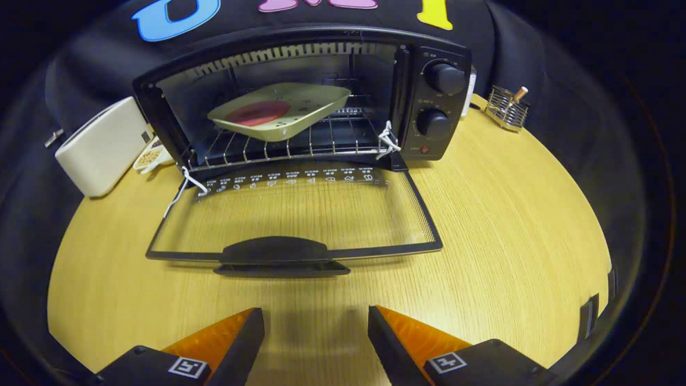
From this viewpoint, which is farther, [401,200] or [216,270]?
[401,200]

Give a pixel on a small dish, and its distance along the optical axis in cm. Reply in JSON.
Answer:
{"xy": [151, 155], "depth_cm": 29.8}

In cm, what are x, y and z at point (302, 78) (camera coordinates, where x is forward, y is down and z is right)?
(35.3, -23.8, -6.3)

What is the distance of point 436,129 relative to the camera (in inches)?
8.32

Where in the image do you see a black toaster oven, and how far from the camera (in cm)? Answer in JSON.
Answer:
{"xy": [429, 96], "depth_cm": 19.0}

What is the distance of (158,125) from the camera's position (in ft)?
0.539

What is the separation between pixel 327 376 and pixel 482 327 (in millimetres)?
136

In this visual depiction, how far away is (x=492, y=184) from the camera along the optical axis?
26.6 cm

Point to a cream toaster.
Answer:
(102,146)

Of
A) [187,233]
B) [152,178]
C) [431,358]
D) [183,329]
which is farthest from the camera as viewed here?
[152,178]

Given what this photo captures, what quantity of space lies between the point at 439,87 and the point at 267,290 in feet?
0.844

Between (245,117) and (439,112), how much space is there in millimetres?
198

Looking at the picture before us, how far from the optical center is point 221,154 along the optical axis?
230 millimetres

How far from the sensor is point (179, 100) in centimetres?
18.0

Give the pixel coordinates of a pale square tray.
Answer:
[281,110]

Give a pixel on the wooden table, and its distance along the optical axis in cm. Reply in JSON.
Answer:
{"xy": [505, 241], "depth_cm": 19.5}

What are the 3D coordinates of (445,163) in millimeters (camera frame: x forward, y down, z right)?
(298, -53, 147)

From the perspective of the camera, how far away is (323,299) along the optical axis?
16.2 centimetres

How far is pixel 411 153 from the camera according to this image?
0.253m

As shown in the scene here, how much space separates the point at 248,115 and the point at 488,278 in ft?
0.997

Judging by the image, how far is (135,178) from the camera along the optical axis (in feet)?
0.912

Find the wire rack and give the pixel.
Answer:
[285,146]
